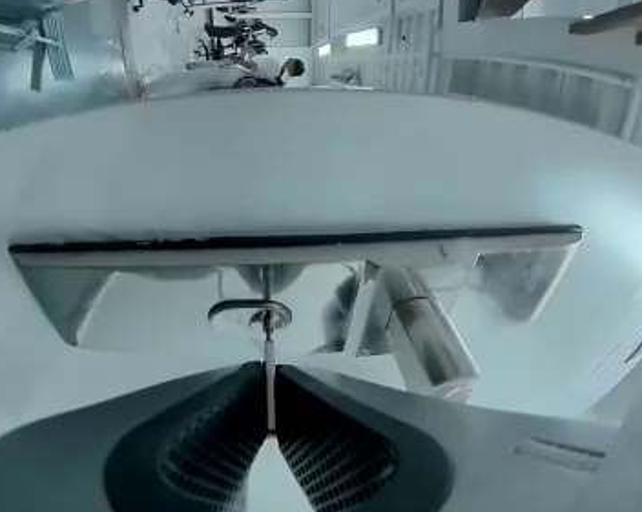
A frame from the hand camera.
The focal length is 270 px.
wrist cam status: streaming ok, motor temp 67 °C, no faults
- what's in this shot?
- A gripper with dark ridged fingers holds a thin metal key at a round lock fitting on a shiny metal plate with a lever handle, with a cluttered room in the background.
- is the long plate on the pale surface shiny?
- Yes, the plate has a shiny, reflective finish.
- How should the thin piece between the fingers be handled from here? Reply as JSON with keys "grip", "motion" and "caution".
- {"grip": "keep it pinched firmly between both fingertips", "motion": "stay lined up with the round fitting and move slowly", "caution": "avoid sideways force that could bend it or make it slip"}
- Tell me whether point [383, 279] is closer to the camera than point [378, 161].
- no
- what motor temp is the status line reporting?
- The motor temp is reported as 67 °C.
